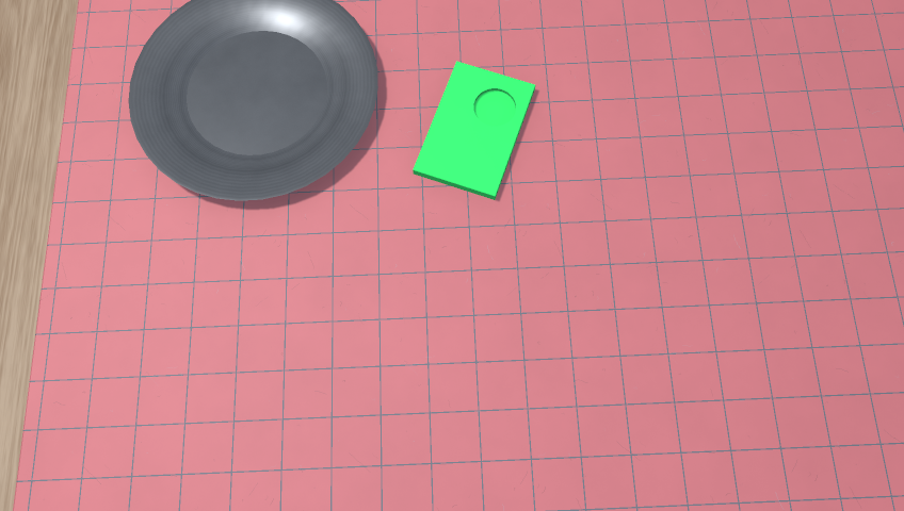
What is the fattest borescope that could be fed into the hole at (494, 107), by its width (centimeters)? 4
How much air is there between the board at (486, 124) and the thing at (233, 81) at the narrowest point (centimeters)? 5
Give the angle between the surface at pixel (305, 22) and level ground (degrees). 16
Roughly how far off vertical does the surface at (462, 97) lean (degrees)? 90
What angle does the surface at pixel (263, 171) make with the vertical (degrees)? 78
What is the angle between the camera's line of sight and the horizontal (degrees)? 72
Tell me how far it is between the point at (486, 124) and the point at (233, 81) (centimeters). 23
